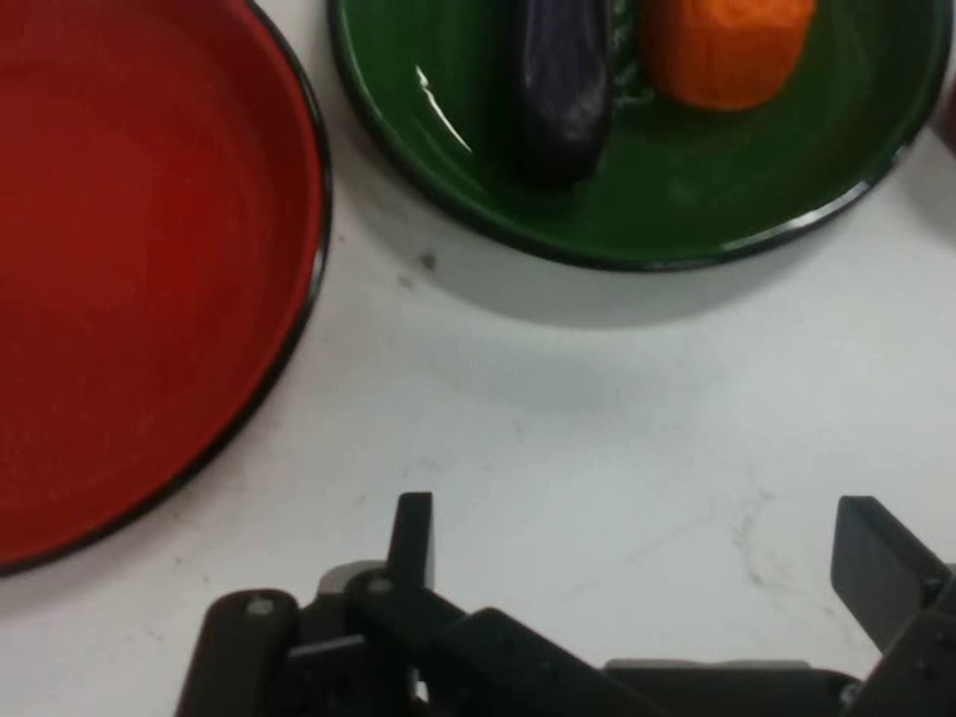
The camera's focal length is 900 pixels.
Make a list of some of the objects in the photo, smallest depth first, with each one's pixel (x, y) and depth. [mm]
purple eggplant: [563, 72]; 298 mm
orange vegetable: [713, 54]; 310 mm
green plate: [674, 185]; 328 mm
red plate: [165, 175]; 334 mm

